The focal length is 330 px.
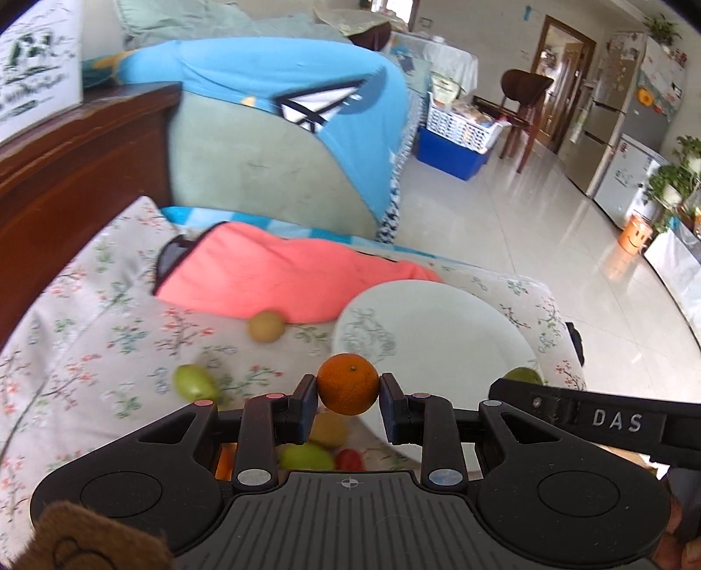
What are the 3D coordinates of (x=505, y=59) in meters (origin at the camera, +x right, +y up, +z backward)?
(2.014, 3.198, -3.045)

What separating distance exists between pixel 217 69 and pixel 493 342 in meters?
0.451

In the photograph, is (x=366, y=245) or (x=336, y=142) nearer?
(x=336, y=142)

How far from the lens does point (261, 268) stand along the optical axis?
29.9cm

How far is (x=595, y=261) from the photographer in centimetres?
134.1

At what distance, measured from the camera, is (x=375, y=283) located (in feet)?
1.084

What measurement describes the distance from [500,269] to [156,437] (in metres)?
1.128

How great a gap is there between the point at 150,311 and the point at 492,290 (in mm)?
387

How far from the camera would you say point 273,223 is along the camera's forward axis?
42.5 centimetres

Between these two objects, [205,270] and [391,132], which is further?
[391,132]

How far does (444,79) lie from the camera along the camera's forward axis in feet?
4.354

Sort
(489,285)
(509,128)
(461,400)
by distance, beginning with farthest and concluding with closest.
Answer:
(509,128) → (489,285) → (461,400)

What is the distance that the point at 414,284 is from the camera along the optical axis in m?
0.340

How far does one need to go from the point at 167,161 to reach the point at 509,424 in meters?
0.493

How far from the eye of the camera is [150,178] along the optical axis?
355mm

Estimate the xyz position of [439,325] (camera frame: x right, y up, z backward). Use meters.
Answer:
(0.087, -0.021, -0.318)

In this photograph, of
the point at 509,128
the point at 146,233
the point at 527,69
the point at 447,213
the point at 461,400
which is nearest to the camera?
the point at 461,400

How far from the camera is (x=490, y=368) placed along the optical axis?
287 millimetres

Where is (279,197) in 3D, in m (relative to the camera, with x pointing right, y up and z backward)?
(-0.096, 0.141, -0.413)

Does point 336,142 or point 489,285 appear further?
point 489,285

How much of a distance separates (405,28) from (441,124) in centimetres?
94.1

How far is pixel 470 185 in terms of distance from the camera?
62.43 inches

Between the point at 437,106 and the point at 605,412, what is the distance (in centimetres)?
175.4
